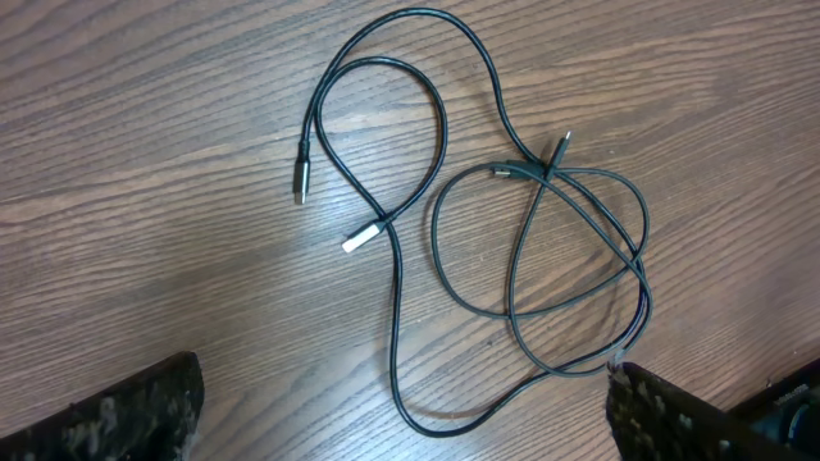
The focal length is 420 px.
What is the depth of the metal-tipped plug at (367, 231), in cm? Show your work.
Real size ≈ 3.2 cm
Opposite edges: (344, 247), (381, 223)
Size in the image = √((381 − 344)² + (247 − 223)²) = 44 px
Distance from the camera = focal length × real size ÷ size in the image = 420 × 3.2 ÷ 44 = 30.5 cm
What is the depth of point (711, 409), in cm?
7.1
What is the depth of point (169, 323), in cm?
27.1
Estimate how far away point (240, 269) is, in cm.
28.2
